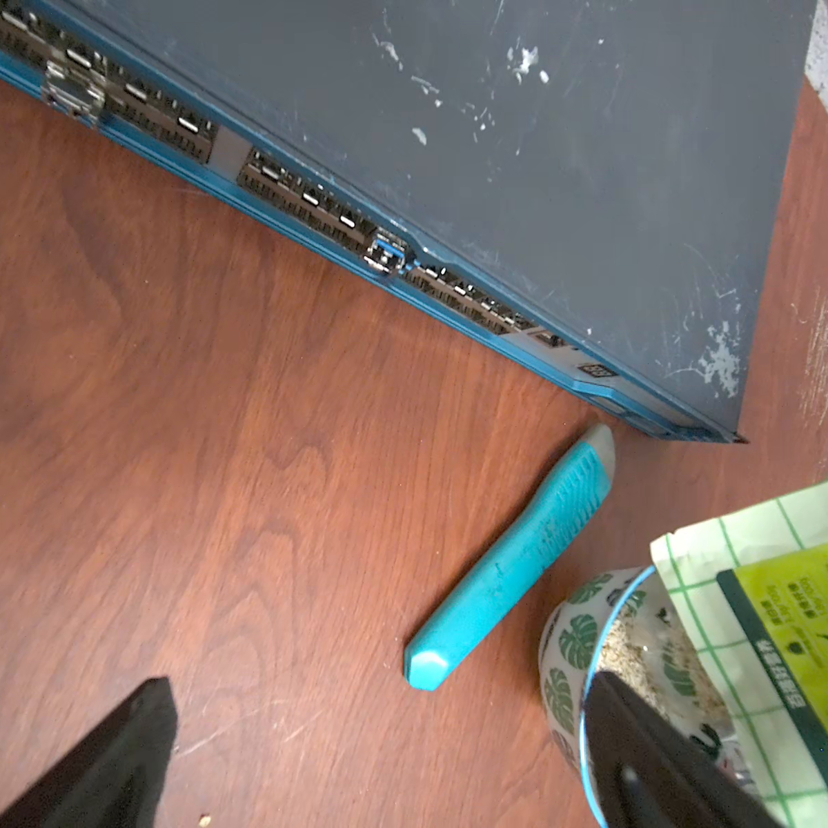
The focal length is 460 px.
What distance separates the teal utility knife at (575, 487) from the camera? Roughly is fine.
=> 0.23 m
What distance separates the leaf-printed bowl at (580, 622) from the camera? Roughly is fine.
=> 0.21 m
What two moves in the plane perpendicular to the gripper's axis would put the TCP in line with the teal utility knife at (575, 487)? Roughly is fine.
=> right: 0.10 m, down: 0.04 m
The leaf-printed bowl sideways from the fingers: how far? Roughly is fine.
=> right: 0.09 m
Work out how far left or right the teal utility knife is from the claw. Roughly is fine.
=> right: 0.10 m
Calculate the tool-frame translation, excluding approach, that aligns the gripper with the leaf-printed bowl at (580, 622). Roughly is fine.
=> right: 0.09 m, down: 0.08 m
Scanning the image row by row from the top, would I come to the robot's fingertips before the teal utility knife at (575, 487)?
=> no
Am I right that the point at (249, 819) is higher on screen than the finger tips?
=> no
